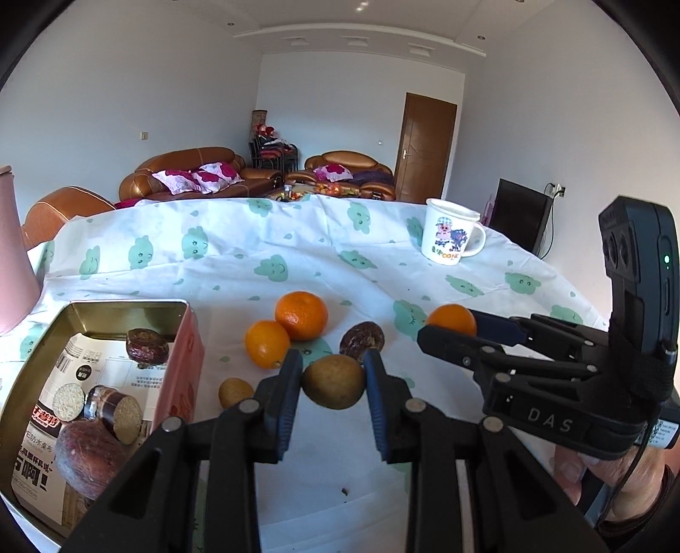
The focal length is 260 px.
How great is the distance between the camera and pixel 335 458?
0.457ft

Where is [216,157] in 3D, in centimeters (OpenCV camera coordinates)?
(-151.6, -174.8, 284.2)

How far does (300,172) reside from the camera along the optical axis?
11.255ft

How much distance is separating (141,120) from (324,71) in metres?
3.106

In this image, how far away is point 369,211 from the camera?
1.523 feet

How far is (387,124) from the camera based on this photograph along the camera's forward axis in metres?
3.604

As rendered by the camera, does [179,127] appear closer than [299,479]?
No

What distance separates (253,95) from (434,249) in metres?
4.813

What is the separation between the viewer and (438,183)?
394.5cm

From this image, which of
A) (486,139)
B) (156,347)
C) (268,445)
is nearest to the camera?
(268,445)

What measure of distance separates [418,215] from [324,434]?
18.53 inches

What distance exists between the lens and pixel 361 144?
383.7 cm

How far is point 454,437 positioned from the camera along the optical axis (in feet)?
0.215

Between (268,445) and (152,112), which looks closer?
(268,445)

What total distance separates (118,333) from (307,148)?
4.561m

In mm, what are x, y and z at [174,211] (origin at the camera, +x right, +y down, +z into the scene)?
(-257, -130, 352)

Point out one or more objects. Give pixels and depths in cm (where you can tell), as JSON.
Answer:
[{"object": "open pink tin", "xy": [183, 362], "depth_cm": 14.7}, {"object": "brownish-green round fruit", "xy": [334, 382], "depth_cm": 10.4}, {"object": "small yellow-brown fruit", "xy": [236, 392], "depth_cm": 15.2}, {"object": "dark wrinkled fruit", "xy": [362, 343]}]

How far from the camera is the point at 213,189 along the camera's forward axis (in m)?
2.333
